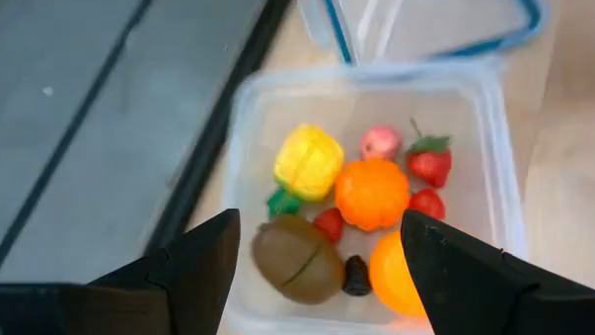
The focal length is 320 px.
The difference in camera distance, the tupperware at (375, 103) minus the spot at (331, 311), is 1.9 in.
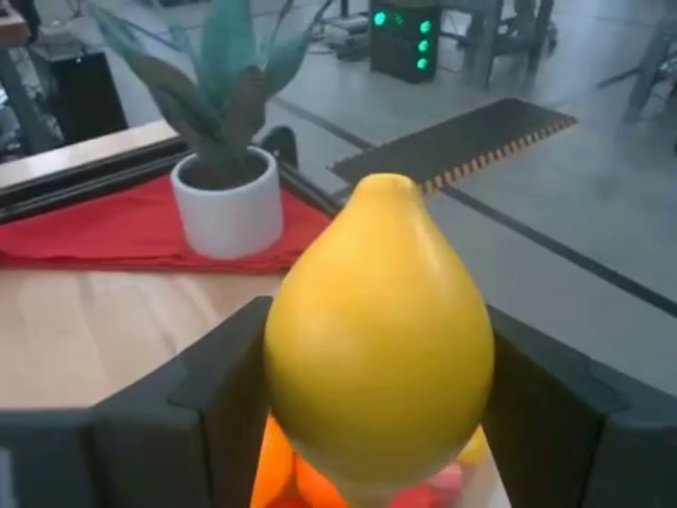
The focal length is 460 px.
The difference in camera distance, the spot at (415, 175) minus the yellow lemon at (377, 339), is 84.2 in.
